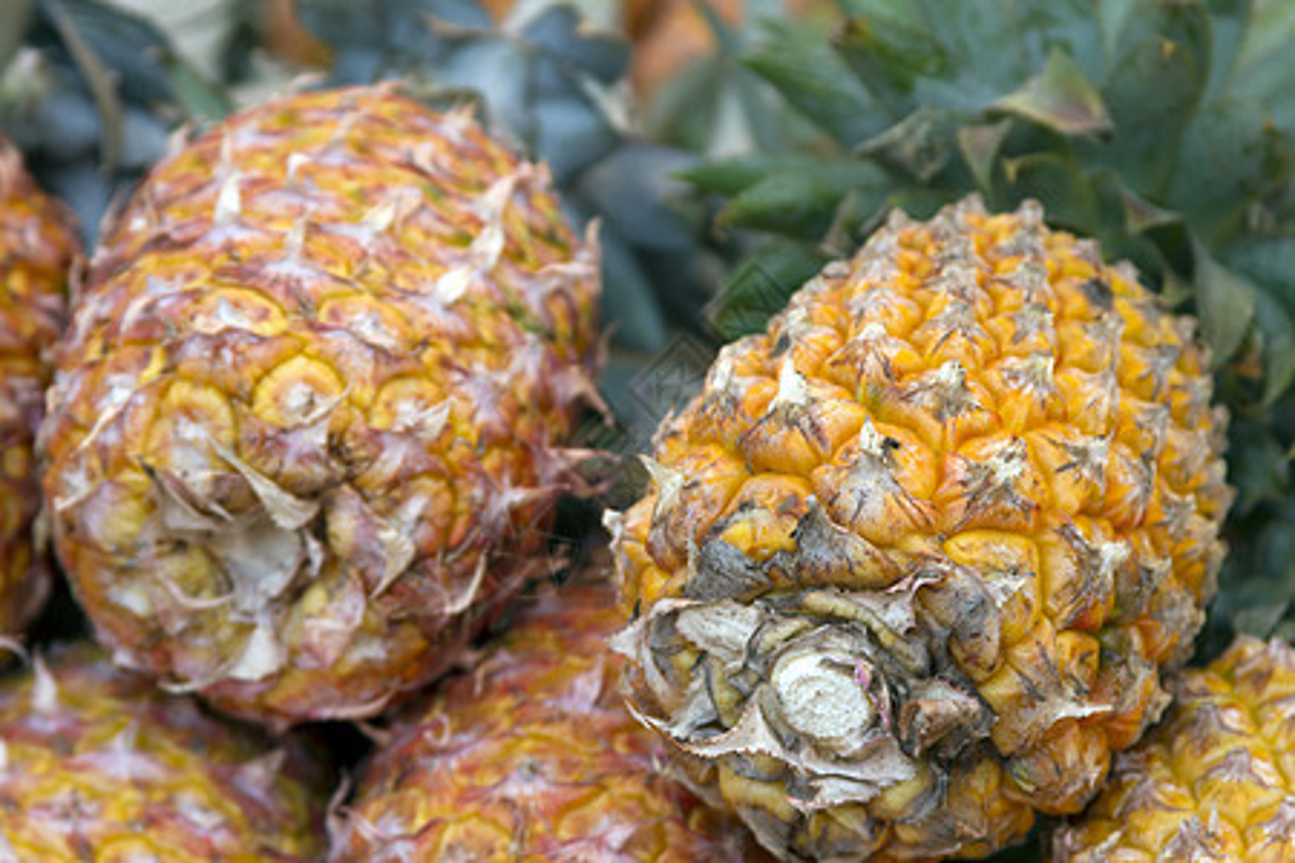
How far is the pineapple located at (317, 404) from where the picture was taken? Use a full sentence. The pineapple located at (317, 404) has a depth from the camera of 381 mm.
I want to know how far the surface at (758, 709) is from the camera. Use a full sentence. The distance from the camera to the surface at (758, 709) comes out to 338 mm.
Camera-to-surface at (1005, 421) range? Use a full sentence. The distance between the lens and the surface at (1005, 421) is 357 mm.
How far off is the surface at (513, 470) from whoever took this picture? Use a full sentence. Looking through the camera, the surface at (513, 470) is about 406 mm away.
how far away is the pineapple located at (317, 404) from the surface at (513, 470)
Use a full sentence. The real-world distance between the surface at (513, 470) and the pineapple located at (317, 404) is approximately 45 mm.
What's the distance from my viewpoint to the surface at (200, 496)? Use a full sentence. The surface at (200, 496) has a depth from the camera of 381 mm.
How far is it from the surface at (1005, 421) over to the surface at (200, 496)? Reply in plain English. Straight-line distance, the surface at (1005, 421) to the surface at (200, 496): 149 mm.
